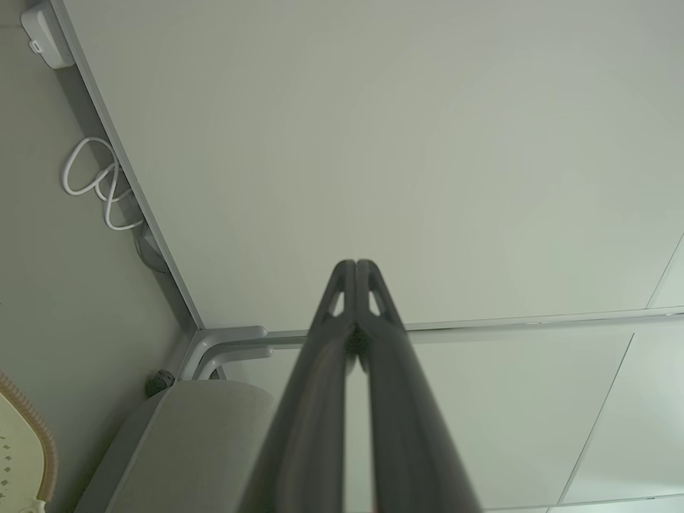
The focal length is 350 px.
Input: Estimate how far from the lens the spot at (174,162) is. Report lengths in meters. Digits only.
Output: 0.700
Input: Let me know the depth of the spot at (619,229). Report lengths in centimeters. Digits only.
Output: 71.0
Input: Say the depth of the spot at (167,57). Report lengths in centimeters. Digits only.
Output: 59.0
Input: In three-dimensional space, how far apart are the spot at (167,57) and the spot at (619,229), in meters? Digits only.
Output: 0.956
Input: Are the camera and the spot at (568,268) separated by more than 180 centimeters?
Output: no
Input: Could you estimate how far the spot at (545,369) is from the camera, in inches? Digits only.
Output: 37.4
